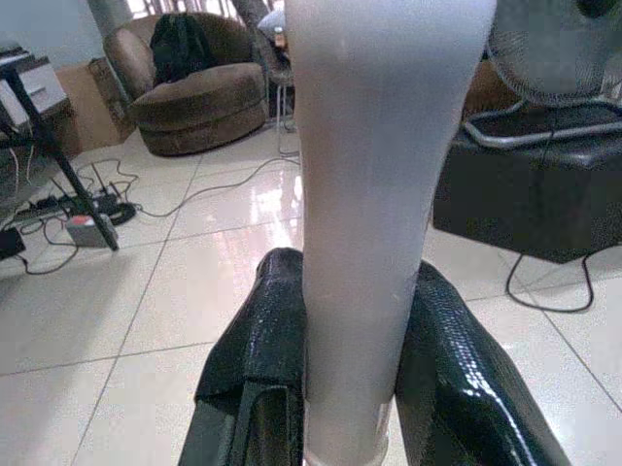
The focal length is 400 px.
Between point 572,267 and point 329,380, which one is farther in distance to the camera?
point 572,267

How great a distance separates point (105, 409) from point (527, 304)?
1.00 m

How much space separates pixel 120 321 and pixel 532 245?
3.758ft

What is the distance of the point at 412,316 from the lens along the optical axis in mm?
73

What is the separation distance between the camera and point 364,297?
64 millimetres

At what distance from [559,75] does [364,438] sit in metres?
1.03

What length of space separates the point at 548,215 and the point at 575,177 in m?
0.11

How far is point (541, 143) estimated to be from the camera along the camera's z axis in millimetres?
926

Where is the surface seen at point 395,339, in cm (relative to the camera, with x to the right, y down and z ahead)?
(1.5, 1.9, 7.2)

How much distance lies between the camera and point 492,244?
1.10m

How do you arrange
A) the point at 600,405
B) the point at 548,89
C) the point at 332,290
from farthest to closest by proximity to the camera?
the point at 548,89, the point at 600,405, the point at 332,290

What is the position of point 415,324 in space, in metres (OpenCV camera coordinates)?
(0.018, 0.016, 0.071)

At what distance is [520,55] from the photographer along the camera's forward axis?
2.803 ft

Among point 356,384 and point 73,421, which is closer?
point 356,384

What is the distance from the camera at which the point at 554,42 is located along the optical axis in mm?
839

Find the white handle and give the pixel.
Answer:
(374, 223)

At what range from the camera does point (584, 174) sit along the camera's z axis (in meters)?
0.87

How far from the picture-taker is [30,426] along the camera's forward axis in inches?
34.84
